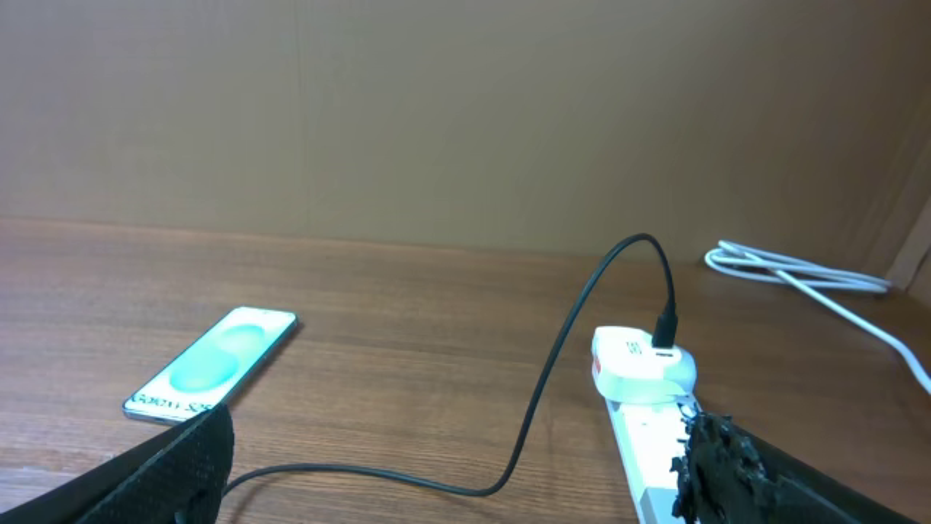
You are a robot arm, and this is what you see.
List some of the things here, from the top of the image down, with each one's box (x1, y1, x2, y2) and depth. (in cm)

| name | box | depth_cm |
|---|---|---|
| white cable | [704, 240, 931, 394] | 59.7 |
| white power strip | [607, 394, 700, 524] | 31.3 |

